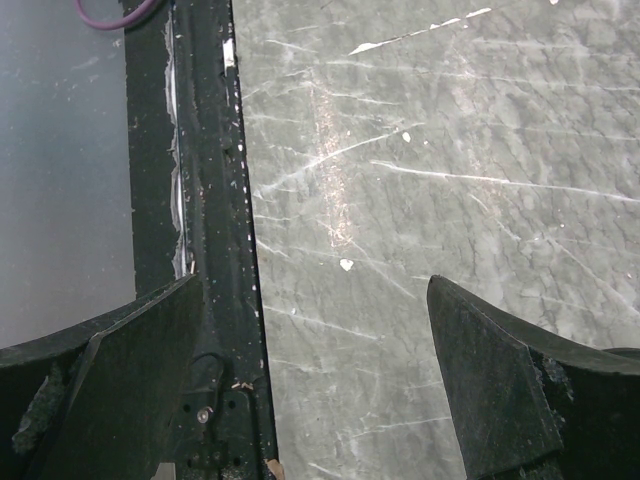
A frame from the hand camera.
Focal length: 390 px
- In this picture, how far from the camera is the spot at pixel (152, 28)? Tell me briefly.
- Close to 38.6 centimeters.
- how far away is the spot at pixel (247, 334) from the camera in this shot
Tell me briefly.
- 30.8 centimeters, roughly.
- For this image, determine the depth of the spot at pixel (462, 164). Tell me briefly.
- Approximately 28.2 centimeters.
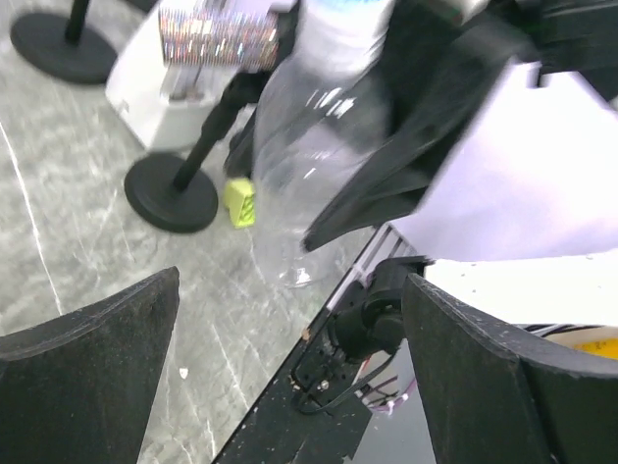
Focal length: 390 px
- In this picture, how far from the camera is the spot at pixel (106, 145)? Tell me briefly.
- Close to 43.4 centimeters.
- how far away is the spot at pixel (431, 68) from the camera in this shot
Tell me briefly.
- 18.0 centimeters, roughly.
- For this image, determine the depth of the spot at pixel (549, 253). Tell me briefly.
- Approximately 62.3 centimeters.
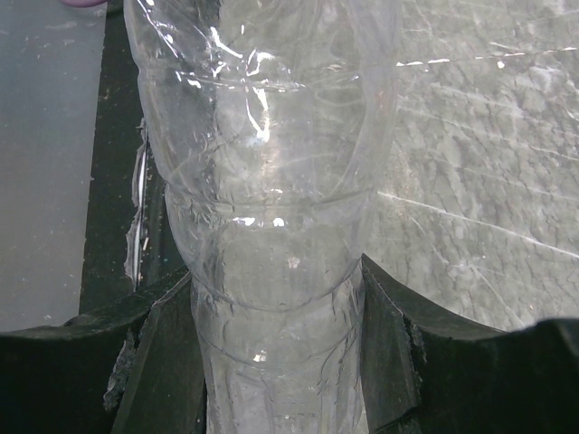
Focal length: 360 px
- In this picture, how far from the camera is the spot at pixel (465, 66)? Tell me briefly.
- Close to 30.5 centimeters.
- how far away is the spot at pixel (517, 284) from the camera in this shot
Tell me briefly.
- 26.5 centimeters, roughly.
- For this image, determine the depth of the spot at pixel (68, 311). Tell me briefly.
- Approximately 30.8 centimeters.
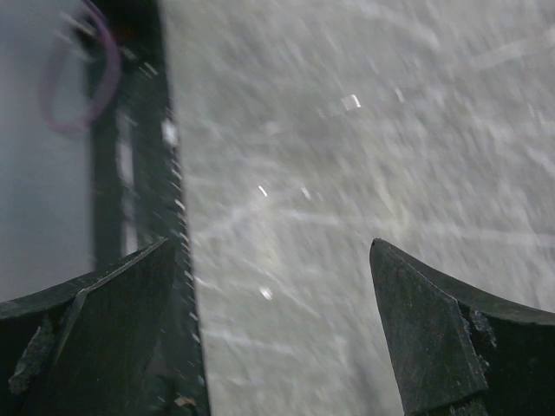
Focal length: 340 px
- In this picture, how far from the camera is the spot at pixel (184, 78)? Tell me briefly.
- Close to 43.4 centimeters.
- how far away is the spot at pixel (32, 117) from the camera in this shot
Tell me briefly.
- 47.6 centimeters, roughly.
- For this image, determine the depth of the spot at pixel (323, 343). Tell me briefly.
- Approximately 30.2 centimeters.
